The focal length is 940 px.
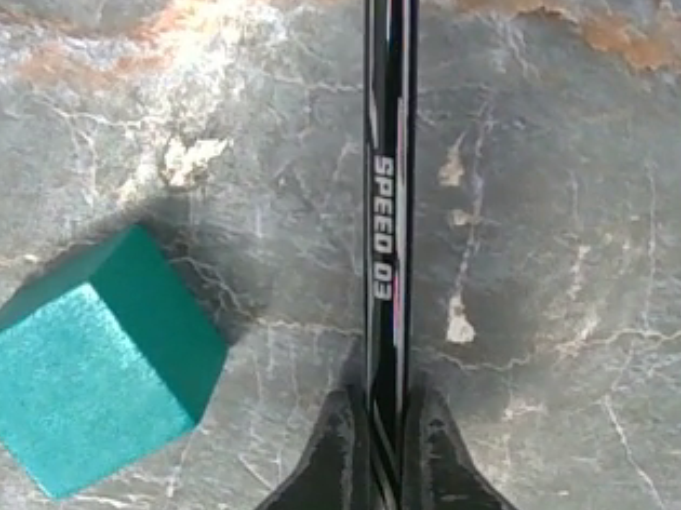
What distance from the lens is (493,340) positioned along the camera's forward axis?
0.144 meters

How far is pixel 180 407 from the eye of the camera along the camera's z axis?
12.4 centimetres

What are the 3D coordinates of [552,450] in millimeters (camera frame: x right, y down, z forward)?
(35, 32, 149)

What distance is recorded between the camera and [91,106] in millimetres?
136

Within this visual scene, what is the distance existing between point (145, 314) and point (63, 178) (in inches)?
1.06

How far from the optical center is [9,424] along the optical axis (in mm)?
125

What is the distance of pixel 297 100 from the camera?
0.439 feet

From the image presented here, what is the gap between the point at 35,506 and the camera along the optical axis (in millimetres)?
159

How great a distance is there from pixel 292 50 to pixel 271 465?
6.7cm

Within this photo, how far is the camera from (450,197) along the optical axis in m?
0.137

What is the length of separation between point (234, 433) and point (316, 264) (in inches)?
1.27

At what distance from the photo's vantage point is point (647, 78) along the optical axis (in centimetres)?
12.9

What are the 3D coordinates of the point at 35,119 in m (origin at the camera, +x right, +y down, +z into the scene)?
(-0.043, -0.019, 0.137)

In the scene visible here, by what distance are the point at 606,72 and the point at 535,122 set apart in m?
0.012

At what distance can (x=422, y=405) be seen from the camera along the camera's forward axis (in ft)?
0.446

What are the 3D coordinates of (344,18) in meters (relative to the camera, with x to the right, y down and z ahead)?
(0.001, -0.032, 0.130)

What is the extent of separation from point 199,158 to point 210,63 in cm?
1.4

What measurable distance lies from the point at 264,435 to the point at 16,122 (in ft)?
0.199
